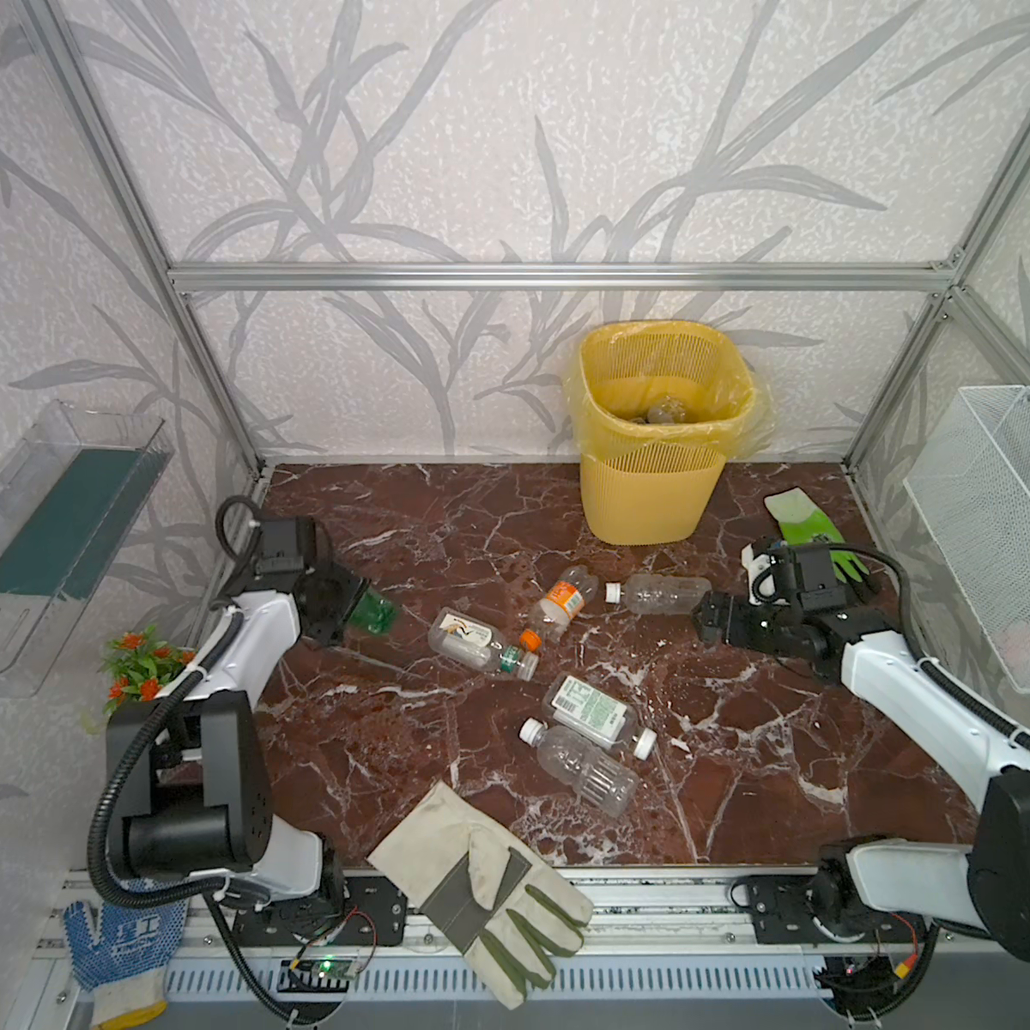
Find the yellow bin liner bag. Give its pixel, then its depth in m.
(631, 382), 1.097 m
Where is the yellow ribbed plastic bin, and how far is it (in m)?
(665, 408), 1.081 m
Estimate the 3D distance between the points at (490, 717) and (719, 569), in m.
0.46
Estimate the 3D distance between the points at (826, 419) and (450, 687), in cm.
87.0
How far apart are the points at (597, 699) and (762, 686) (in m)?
0.26
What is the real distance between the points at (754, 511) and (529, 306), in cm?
55.1
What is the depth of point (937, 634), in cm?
105.2
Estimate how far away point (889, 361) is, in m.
1.12
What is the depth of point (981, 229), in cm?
90.3
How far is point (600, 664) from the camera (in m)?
0.96
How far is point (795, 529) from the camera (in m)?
1.12
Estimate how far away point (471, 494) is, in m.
1.20
